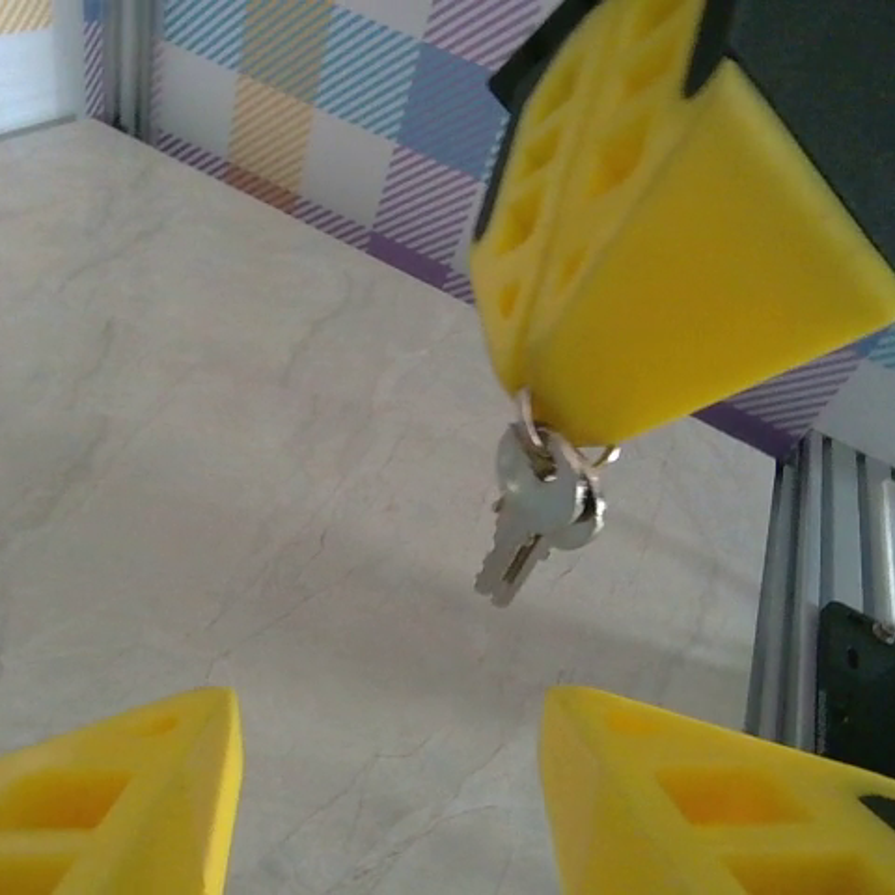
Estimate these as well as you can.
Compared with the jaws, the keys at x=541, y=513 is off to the right.
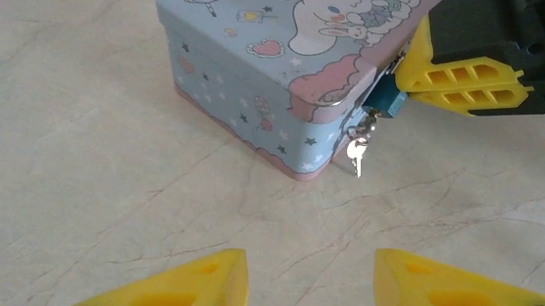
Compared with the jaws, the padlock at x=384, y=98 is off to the right.
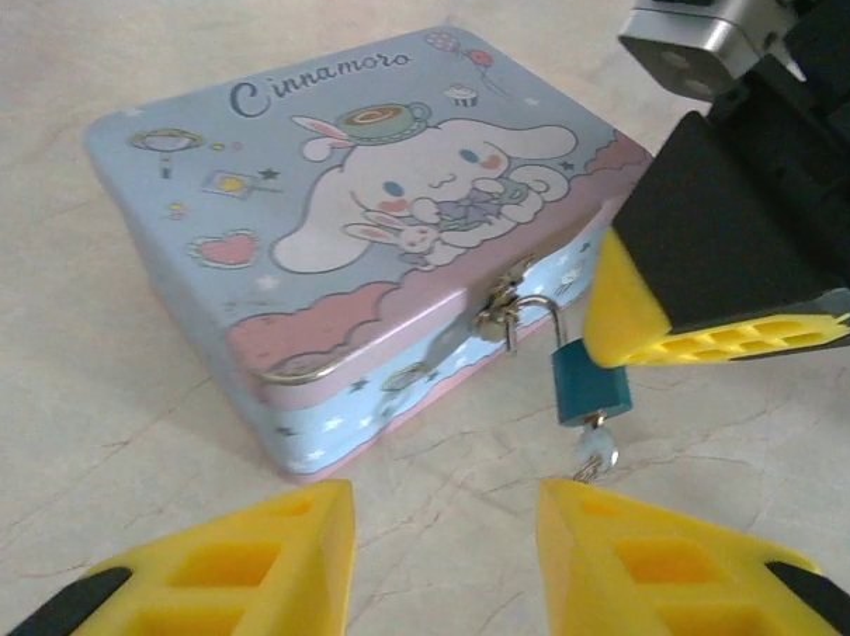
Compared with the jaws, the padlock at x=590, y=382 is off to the right.
